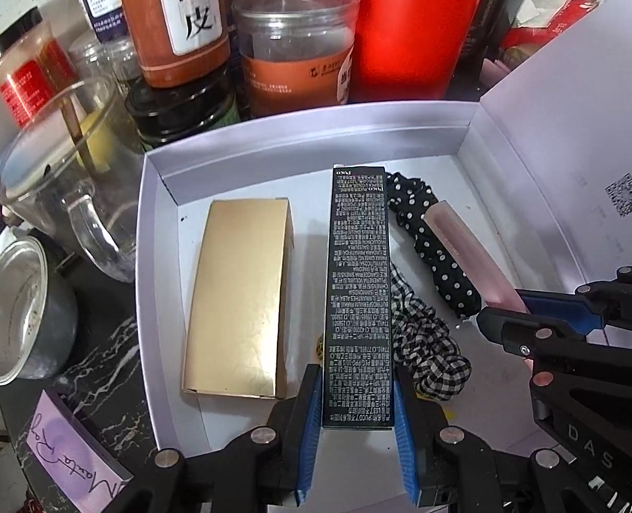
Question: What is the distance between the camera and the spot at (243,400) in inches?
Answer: 6.2

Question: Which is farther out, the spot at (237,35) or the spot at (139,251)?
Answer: spot at (237,35)

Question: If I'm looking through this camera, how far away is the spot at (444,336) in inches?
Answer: 5.9

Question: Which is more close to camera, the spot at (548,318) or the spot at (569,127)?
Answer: spot at (548,318)

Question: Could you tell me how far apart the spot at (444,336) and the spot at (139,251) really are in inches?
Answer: 6.2

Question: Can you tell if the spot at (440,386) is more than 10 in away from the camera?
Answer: No.

